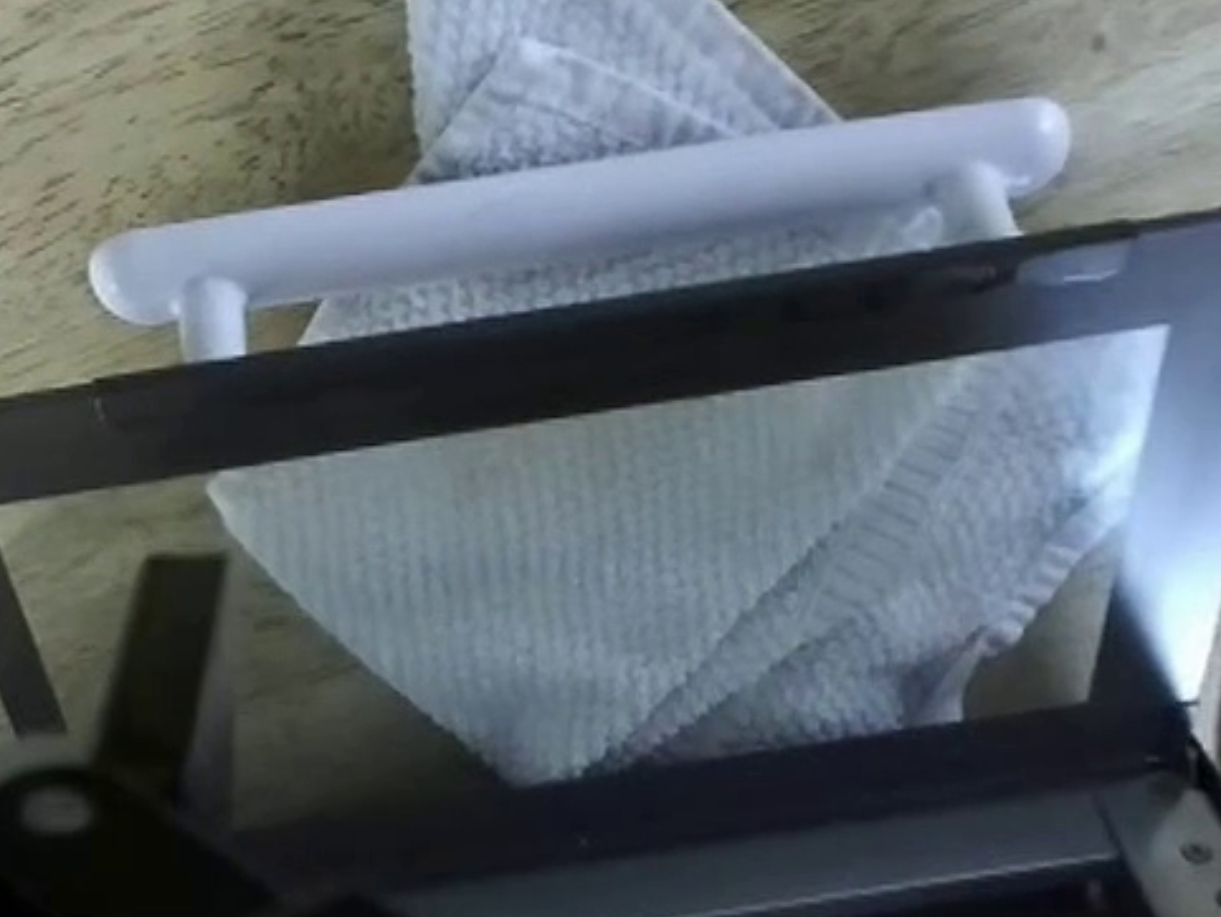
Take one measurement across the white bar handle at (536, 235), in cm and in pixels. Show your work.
Actual span ≈ 19.7 cm
Edges: (104, 306), (1066, 150)
Apparent span = √((1066 - 104)² + (306 - 150)²) = 975 px
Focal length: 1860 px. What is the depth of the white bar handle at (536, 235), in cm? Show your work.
Distance = focal length · actual span / apparent span = 1860 · 19.7 / 975 = 37.6 cm
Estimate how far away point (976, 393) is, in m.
0.43
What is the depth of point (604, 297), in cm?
38.9
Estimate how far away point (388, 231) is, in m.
0.38
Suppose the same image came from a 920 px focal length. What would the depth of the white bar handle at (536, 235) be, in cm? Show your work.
Distance = focal length · actual span / apparent span = 920 · 19.7 / 975 = 18.6 cm
